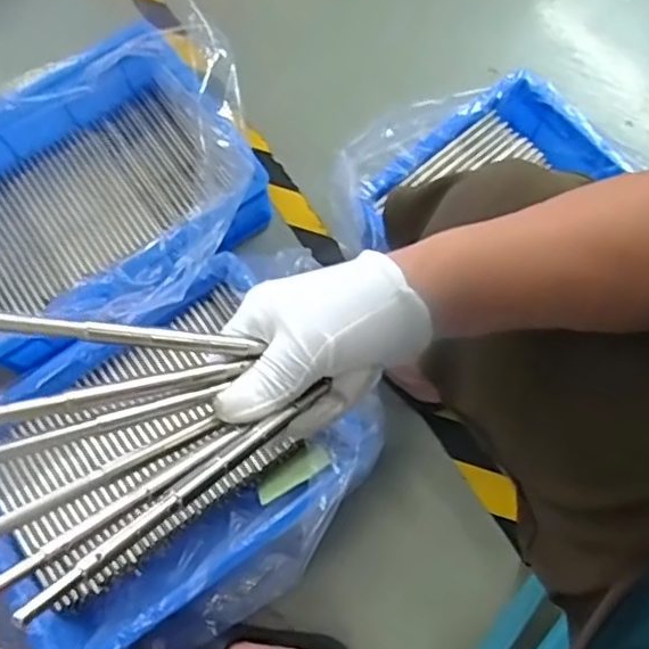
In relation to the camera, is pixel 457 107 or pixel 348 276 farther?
pixel 457 107

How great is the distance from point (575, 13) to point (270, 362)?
3.373ft

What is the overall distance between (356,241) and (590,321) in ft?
1.558

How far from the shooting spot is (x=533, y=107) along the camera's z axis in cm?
91.0

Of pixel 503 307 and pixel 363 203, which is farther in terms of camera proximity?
pixel 363 203

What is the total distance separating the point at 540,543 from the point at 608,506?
7.2cm

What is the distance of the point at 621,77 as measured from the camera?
1.017m

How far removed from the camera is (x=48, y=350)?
87.2 centimetres

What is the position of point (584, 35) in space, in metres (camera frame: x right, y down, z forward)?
(0.393, -0.436, 1.037)

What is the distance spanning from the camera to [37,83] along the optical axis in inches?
36.30

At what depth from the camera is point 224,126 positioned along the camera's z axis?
0.887 m

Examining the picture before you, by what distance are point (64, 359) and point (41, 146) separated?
366 millimetres

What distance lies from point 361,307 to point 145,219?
2.331 ft

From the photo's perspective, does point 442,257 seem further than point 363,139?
No

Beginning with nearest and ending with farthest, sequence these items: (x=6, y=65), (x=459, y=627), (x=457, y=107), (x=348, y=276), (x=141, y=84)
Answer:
1. (x=348, y=276)
2. (x=459, y=627)
3. (x=457, y=107)
4. (x=141, y=84)
5. (x=6, y=65)

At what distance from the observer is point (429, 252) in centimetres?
35.3

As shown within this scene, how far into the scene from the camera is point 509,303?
36.1 centimetres

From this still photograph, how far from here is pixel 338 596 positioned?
82.1cm

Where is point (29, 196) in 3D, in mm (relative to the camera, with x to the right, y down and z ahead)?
(-411, -178, 980)

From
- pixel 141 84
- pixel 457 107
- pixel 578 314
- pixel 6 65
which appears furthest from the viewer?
pixel 6 65

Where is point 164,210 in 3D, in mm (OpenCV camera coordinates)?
(-221, -158, 964)

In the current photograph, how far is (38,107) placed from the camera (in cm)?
93.8

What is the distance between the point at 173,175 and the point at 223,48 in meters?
0.195
